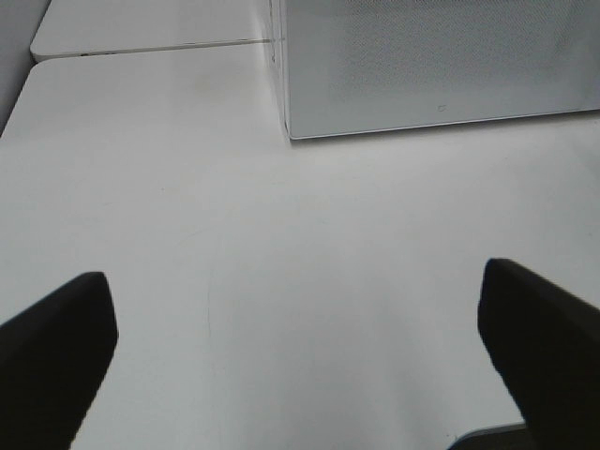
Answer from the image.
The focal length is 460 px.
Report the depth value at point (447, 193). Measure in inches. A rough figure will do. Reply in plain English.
Along the camera's viewing axis, point (447, 193) is 19 inches out.
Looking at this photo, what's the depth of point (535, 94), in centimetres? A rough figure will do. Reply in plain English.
In camera coordinates, point (535, 94) has a depth of 52 centimetres.
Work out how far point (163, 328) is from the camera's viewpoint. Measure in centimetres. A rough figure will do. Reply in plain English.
The distance between the lens and point (163, 328) is 39 centimetres.
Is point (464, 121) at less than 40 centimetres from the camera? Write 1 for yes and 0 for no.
0
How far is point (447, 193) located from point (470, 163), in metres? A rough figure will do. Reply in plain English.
The actual distance between point (447, 193) and point (470, 163) is close to 0.06 metres.
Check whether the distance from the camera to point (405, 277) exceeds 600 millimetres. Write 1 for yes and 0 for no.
0
